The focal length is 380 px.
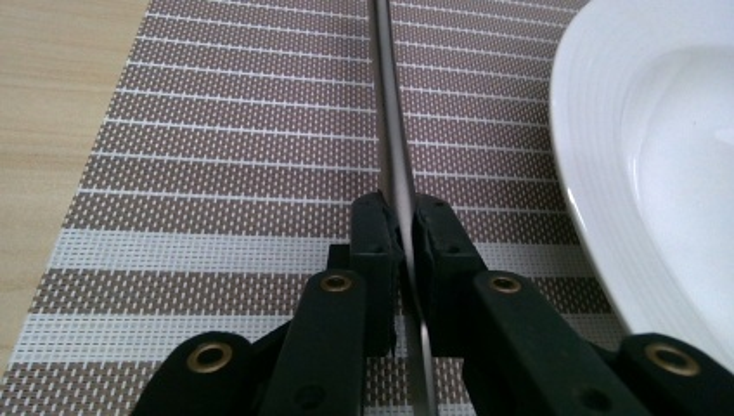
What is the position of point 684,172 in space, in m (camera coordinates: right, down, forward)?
(0.119, -0.013, 0.139)

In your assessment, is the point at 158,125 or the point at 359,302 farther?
the point at 158,125

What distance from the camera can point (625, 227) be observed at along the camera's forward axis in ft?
0.31

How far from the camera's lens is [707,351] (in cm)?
8.6

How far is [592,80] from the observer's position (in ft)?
0.38

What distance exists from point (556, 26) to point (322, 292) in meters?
0.18

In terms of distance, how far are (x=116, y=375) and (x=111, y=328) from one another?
0.038 ft

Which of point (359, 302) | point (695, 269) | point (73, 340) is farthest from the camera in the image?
point (695, 269)

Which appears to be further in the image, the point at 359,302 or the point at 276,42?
the point at 276,42

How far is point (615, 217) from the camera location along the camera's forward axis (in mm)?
95

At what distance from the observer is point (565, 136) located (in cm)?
9.9

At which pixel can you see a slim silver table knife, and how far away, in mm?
[392, 130], 100 mm

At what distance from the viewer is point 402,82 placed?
14.6cm

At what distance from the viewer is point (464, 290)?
73 millimetres

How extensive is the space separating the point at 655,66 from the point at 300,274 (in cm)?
14.5

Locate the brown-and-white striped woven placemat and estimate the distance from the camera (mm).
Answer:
(217,174), 116 mm

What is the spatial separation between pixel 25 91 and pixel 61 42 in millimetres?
23

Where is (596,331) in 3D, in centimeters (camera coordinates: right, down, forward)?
(6.6, 3.6, 10.8)

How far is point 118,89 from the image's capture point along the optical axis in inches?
4.92
